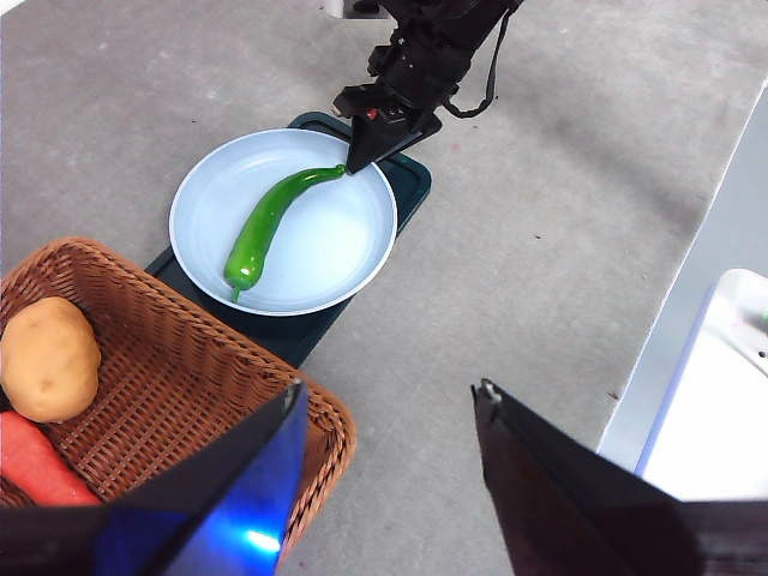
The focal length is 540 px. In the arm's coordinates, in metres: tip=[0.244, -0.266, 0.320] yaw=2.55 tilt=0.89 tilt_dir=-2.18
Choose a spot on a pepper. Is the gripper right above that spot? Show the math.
Pepper: pixel (270, 221)
Going straight down, the gripper lands at: (387, 541)
Offset right in the picture: about -0.105 m
Offset up in the picture: about 0.258 m
Picture right, in the arm's axes = (cos(yaw), sin(yaw)) = (cos(2.55), sin(2.55)) = (-0.830, 0.558)
Picture up, in the arm's axes = (-sin(yaw), cos(yaw)) = (-0.558, -0.830)
Move = offset right * picture right + offset up * picture up = -0.105 * (-0.830, 0.558) + 0.258 * (-0.558, -0.830) = (-0.057, -0.273) m
Target = tip + move = (0.244, -0.266) + (-0.057, -0.273) = (0.187, -0.539) m
Distance to move = sqrt((-0.057)^2 + (-0.273)^2) = 0.279 m
Lined up (within 0.02 m)? 0.279 >= 0.02, so no
